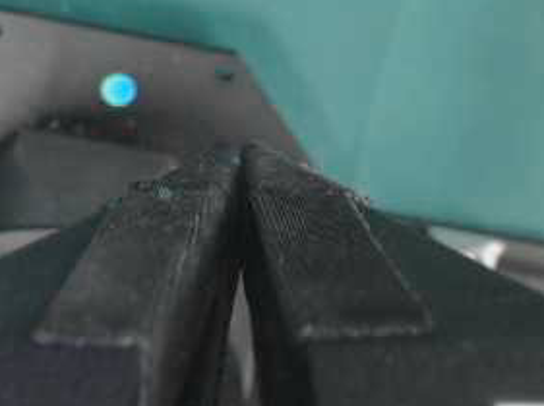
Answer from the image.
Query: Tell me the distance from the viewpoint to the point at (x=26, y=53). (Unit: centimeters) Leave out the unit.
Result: 40.5
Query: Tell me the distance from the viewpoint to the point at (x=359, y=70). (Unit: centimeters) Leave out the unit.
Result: 43.3
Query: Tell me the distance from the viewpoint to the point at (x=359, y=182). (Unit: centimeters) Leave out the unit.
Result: 45.2
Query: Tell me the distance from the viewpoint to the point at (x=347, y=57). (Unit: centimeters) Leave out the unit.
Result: 43.1
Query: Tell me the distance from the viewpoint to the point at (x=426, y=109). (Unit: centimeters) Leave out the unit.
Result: 44.2
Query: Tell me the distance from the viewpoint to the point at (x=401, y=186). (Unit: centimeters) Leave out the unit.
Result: 45.4
